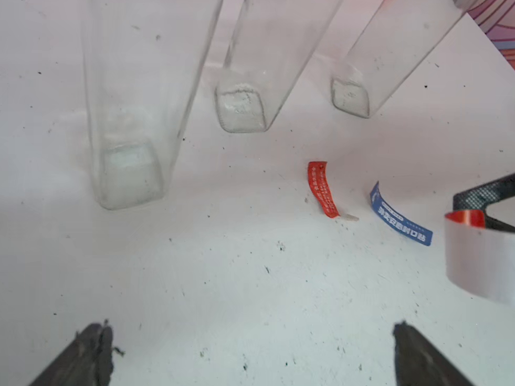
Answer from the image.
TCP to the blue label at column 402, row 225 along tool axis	0.22 m
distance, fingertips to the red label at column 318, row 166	0.27 m
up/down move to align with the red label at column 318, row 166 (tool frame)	down by 0.09 m
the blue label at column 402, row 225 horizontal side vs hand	right
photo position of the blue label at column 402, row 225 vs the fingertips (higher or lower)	higher
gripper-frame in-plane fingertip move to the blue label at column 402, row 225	right by 0.16 m, then down by 0.14 m
